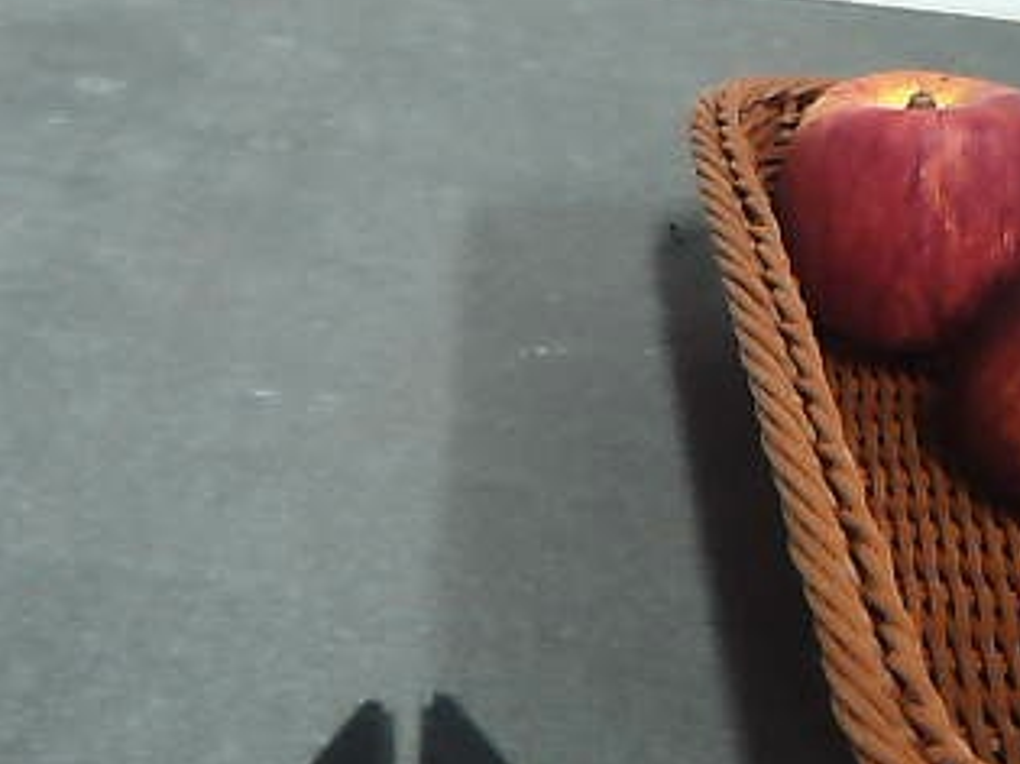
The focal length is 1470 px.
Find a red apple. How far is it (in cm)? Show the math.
Pixel: (921, 179)
Edge pixels: (919, 72), (919, 348)
Apparent size = 348 - 72 = 276 px
Actual size ~ 7.2 cm
Depth = focal length * actual size / apparent size = 1470 * 7.2 / 276 = 38.3 cm
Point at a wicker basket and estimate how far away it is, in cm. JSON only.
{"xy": [979, 629], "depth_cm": 30.6}
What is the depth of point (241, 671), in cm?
29.0
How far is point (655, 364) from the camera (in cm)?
40.4
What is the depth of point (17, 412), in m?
0.357
